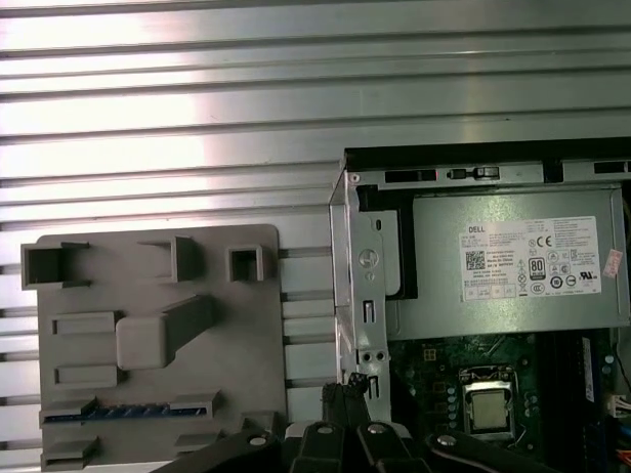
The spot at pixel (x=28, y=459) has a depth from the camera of 363 mm.
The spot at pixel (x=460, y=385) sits 351 mm from the camera.
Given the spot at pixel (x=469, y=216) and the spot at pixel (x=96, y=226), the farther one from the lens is the spot at pixel (x=96, y=226).
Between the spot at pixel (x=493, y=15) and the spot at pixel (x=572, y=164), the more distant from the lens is the spot at pixel (x=493, y=15).
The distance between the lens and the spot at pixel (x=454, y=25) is 387 mm.
